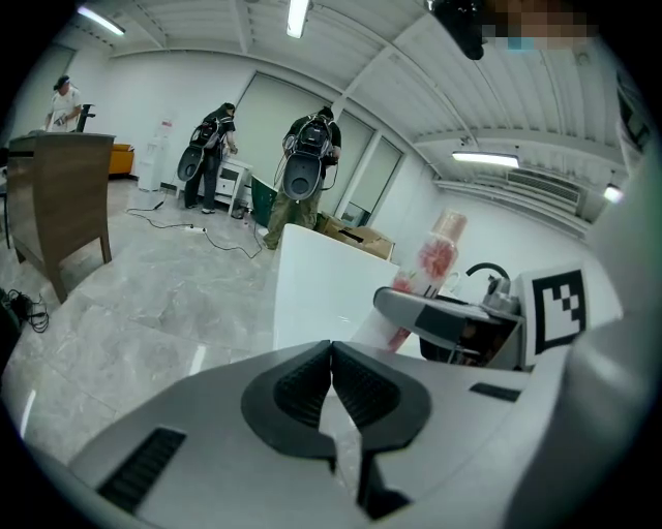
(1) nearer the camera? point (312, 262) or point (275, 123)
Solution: point (312, 262)
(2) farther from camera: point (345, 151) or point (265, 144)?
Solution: point (345, 151)
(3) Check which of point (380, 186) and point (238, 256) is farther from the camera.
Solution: point (380, 186)
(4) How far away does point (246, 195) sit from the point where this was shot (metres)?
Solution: 2.60 m
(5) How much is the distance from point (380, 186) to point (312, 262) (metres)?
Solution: 3.49 m
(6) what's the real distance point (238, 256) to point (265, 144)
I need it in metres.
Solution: 2.52 m
